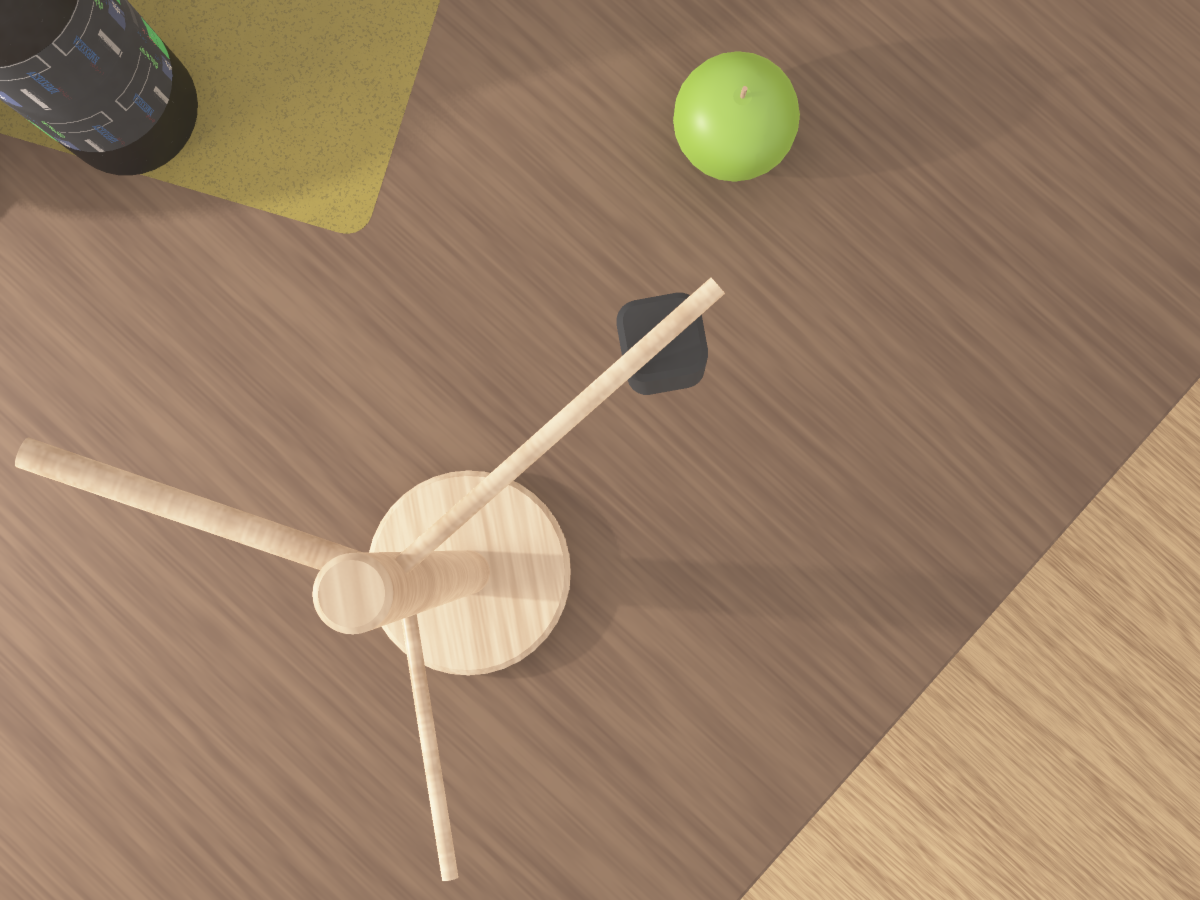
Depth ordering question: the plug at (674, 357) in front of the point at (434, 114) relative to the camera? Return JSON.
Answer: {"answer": true}
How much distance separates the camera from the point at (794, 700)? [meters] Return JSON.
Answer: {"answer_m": 0.642}
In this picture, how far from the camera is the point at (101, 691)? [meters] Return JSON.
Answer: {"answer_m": 0.644}
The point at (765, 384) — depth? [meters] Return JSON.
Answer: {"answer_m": 0.655}
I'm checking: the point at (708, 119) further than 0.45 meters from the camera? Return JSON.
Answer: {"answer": true}
